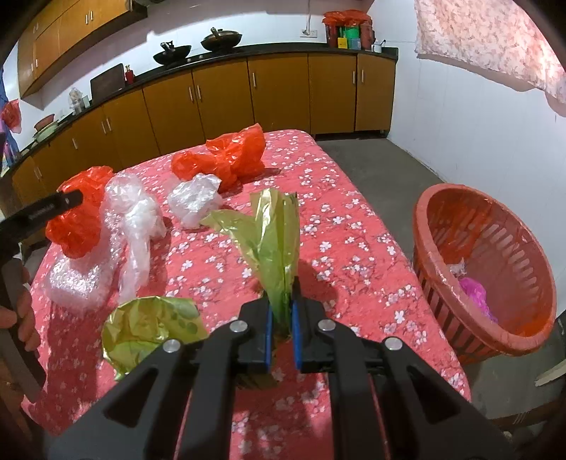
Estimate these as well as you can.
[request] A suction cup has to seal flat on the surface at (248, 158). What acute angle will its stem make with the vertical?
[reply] 90°
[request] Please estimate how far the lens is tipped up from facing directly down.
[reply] 46°
